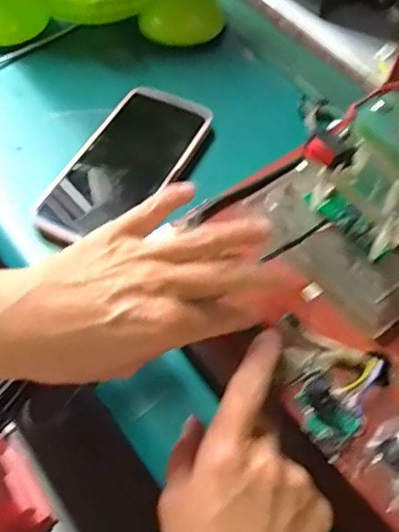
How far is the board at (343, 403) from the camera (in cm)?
29.7
